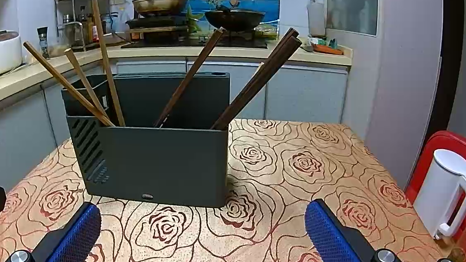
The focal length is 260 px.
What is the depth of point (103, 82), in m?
0.302
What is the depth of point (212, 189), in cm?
31.4
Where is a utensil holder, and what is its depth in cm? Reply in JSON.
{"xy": [178, 161], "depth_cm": 30.1}
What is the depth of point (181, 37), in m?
1.319
